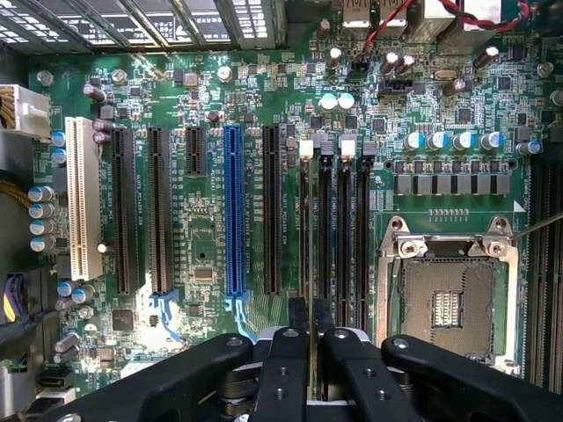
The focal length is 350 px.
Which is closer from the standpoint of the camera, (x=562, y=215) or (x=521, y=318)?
(x=562, y=215)

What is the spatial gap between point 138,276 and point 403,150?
164 mm

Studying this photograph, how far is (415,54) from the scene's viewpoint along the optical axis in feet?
0.611

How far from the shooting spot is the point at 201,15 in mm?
185

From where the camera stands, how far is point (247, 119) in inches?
7.50

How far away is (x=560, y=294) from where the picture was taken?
0.190m

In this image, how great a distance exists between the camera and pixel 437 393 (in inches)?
3.50

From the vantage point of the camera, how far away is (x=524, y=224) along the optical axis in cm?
18.9

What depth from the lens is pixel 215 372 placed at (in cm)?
9.2

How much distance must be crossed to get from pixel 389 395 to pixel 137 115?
18.3cm

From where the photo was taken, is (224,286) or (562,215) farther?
(224,286)

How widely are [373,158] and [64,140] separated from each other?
166mm

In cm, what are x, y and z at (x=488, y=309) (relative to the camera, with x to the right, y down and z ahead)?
(11.6, 5.3, 19.1)

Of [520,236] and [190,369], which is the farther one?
[520,236]

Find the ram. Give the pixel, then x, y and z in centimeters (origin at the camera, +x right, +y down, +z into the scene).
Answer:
(309, 265), at (1.6, 2.8, 19.1)

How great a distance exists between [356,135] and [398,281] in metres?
0.084

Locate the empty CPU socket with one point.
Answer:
(446, 303)

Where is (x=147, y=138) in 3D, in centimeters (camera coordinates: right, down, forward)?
(-7.1, -4.1, 18.5)

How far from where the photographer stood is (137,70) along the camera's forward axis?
0.629 feet
